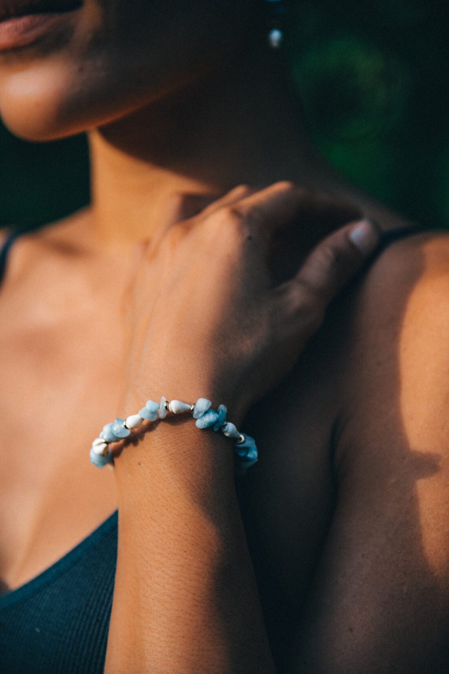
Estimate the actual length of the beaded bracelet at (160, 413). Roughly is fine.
About 7 centimetres
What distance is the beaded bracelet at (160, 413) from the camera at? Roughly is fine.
About 36 centimetres
